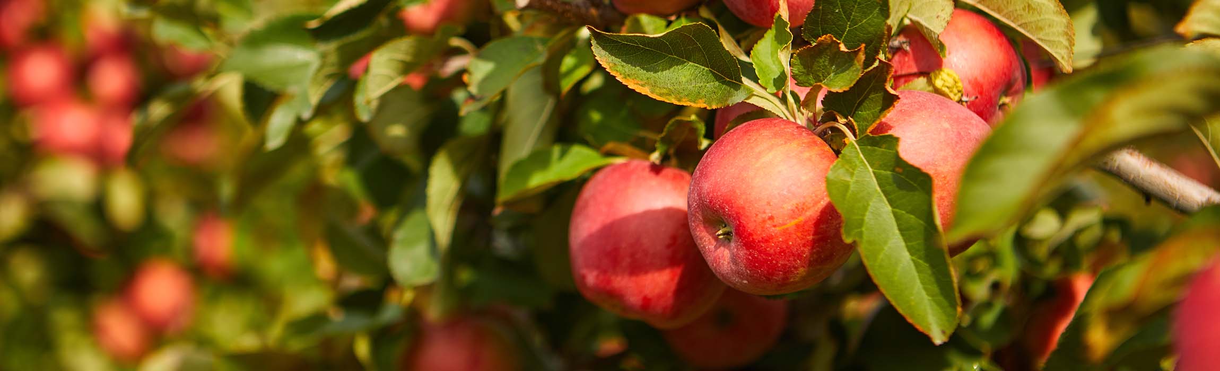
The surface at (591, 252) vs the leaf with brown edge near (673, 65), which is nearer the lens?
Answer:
The leaf with brown edge near (673, 65).
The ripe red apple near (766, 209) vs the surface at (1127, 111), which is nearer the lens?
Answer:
The surface at (1127, 111).
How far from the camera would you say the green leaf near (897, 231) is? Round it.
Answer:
19 inches.
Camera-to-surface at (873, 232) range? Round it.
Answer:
19 inches.
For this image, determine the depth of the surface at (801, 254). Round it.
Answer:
20 inches.
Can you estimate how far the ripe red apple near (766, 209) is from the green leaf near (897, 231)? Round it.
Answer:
2 inches.
